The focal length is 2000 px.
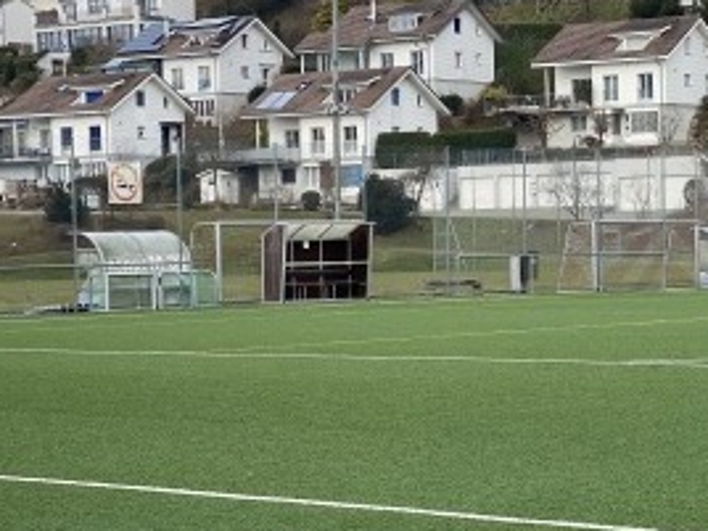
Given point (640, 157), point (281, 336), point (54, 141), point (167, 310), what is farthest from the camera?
point (54, 141)

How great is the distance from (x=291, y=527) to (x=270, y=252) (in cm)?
2553

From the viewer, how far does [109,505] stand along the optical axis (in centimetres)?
877

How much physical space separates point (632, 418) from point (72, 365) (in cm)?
726

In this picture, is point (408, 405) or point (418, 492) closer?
point (418, 492)

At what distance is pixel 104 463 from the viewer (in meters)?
10.3

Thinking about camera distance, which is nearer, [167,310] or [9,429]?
[9,429]

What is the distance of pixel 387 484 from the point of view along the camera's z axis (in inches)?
362

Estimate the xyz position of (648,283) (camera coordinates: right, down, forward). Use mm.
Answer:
(5965, 374, 40295)

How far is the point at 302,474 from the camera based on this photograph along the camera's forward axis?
380 inches

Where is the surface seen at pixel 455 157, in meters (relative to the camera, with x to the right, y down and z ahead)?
(3.43, -3.65, 67.38)

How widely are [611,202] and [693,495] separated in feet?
165

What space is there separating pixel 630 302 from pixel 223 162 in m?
20.6

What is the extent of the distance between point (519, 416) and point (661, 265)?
29.1m

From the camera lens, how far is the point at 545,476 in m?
9.31

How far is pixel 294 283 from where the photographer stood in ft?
111

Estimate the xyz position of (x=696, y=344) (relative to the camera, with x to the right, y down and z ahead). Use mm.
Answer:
(3173, 736, 18425)

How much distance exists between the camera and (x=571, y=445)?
10.6 m

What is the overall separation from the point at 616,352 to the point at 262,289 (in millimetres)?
16815

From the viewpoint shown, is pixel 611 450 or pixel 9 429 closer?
pixel 611 450

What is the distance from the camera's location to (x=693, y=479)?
9.00m

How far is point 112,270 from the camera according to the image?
32.5 metres

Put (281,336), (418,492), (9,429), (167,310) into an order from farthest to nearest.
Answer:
(167,310), (281,336), (9,429), (418,492)
